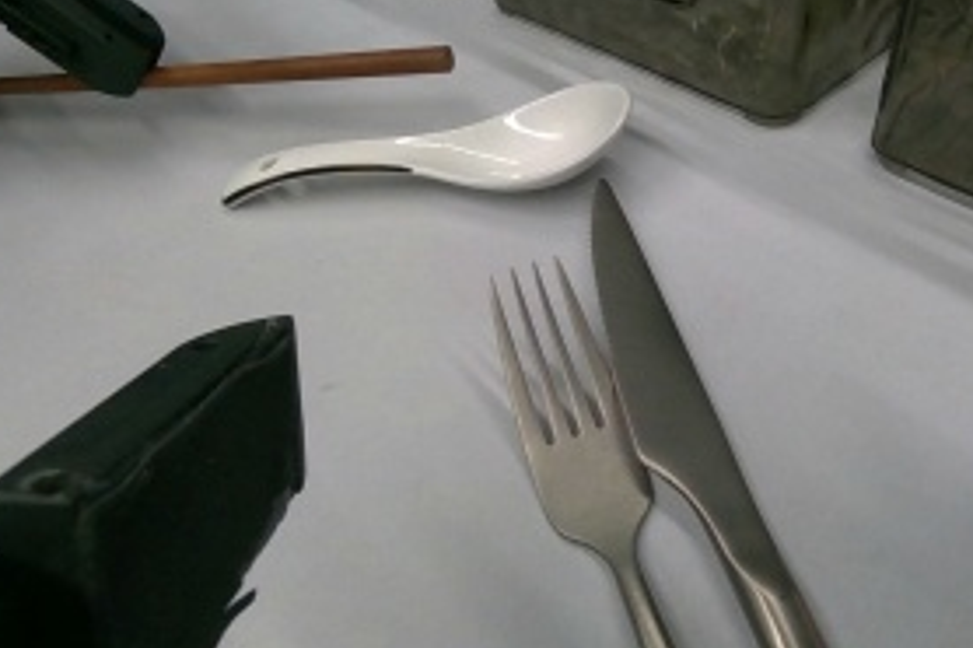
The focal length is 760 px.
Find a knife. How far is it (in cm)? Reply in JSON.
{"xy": [684, 443], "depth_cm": 16.2}
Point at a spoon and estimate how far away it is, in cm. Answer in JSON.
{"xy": [523, 152], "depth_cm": 22.5}
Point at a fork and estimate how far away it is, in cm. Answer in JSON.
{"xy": [589, 474], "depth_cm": 16.1}
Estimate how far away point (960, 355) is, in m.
0.17
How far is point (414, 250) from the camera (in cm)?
21.9
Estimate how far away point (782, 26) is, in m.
0.22
